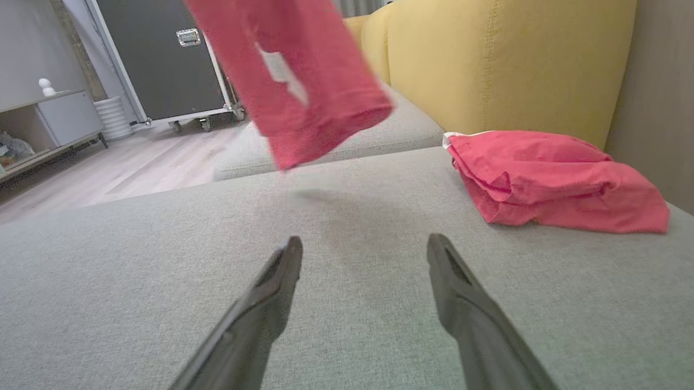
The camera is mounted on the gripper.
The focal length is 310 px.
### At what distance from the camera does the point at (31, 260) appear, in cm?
Around 33.9 centimetres.

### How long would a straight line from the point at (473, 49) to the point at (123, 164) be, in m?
Around 2.350 metres.

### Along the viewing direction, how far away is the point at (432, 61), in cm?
Around 82.7 centimetres.

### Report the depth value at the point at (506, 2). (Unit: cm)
Around 53.1 centimetres.

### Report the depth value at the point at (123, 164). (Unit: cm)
Around 216.0 centimetres.

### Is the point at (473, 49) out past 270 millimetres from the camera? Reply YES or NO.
YES.

